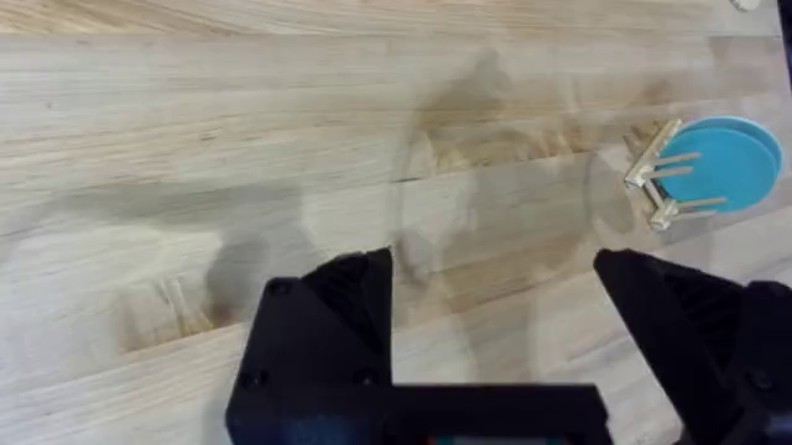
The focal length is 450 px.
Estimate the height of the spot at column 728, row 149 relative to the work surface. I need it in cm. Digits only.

9.2

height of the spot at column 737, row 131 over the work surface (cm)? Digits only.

9.9

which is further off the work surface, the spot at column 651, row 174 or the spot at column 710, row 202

spot at column 710, row 202

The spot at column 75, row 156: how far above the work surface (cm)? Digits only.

0.0

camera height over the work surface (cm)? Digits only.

37.5

